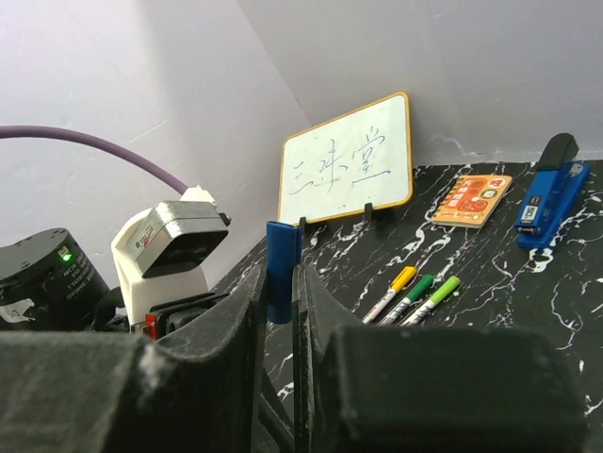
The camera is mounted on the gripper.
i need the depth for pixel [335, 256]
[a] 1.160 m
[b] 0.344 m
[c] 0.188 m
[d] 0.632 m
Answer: d
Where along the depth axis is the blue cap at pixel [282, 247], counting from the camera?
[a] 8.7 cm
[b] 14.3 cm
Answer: b
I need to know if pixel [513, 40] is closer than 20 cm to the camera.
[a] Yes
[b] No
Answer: b
